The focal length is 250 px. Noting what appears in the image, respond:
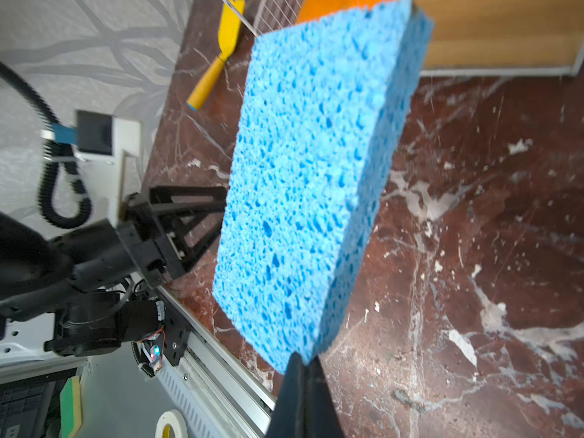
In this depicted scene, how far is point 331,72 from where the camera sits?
0.079 metres

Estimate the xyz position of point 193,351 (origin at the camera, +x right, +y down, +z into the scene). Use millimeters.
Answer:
(-159, 201, 418)

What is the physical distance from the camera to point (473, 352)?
7.82 inches

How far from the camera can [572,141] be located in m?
0.181

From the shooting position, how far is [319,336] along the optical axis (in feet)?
0.276

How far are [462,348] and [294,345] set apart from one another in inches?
7.46

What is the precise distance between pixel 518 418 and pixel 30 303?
1.299ft

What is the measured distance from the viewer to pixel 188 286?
458 millimetres

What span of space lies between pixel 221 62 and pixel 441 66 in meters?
0.400

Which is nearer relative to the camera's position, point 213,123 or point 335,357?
point 335,357

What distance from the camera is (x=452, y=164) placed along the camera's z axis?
22.9 cm

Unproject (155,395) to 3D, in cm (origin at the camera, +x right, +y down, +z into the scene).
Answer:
(-24.1, 29.3, 45.9)

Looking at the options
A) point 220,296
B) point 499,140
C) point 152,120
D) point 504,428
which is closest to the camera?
point 220,296

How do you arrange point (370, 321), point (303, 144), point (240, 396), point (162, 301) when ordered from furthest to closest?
point (162, 301), point (240, 396), point (370, 321), point (303, 144)

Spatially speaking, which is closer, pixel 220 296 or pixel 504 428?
pixel 220 296

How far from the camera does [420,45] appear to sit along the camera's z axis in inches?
2.75

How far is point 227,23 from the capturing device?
0.478 m

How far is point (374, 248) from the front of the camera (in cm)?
26.2

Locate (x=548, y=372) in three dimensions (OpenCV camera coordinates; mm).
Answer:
(180, 100, 172)

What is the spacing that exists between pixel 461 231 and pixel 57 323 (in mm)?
503

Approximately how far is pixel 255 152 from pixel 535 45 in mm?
247

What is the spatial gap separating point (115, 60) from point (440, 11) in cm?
68.6

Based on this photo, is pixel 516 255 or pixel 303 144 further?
pixel 516 255
